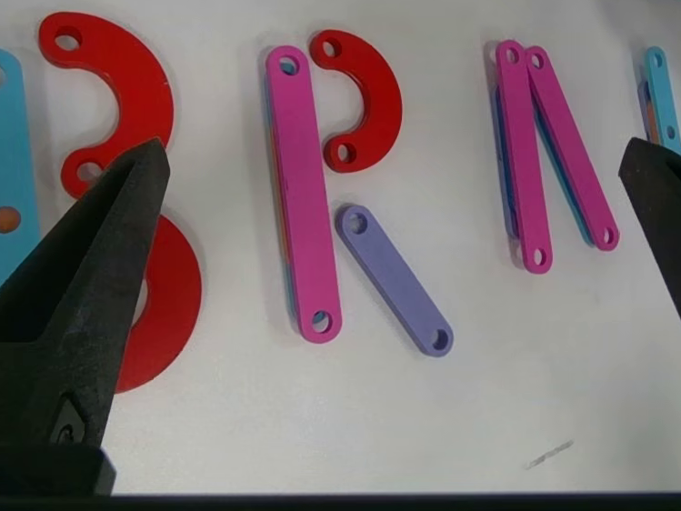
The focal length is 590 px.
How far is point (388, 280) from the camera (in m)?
0.28
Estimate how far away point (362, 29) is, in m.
0.30
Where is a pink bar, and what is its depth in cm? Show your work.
Pixel: (290, 86)
Endpoints: (285, 46), (320, 342)
Apparent size = sqrt((320 - 285)^2 + (342 - 46)^2) = 298 px
Actual size ≈ 13.0 cm
Distance from the camera = focal length * actual size / apparent size = 590 * 13.0 / 298 = 25.7 cm
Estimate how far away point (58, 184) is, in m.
0.22
